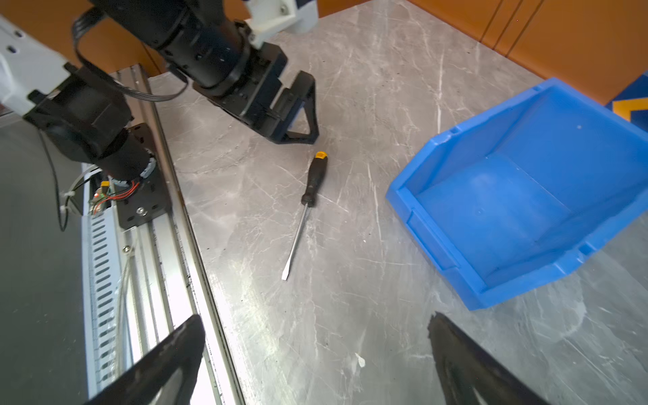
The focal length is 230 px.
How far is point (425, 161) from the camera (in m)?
0.25
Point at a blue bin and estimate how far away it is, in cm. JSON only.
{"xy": [518, 191], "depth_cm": 33.3}
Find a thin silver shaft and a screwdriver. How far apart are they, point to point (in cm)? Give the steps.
Thin silver shaft: pixel (300, 226), depth ~ 31.6 cm
Screwdriver: pixel (318, 165), depth ~ 34.4 cm
Offset in the image plane ~ 8.8 cm
Depth offset = 34.4 - 31.6 = 2.8 cm
Straight-line distance = sqrt(offset in the image plane**2 + depth offset**2) = sqrt(8.8**2 + 2.8**2) = 9.2 cm
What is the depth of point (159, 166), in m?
0.38
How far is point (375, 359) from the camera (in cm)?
24.5
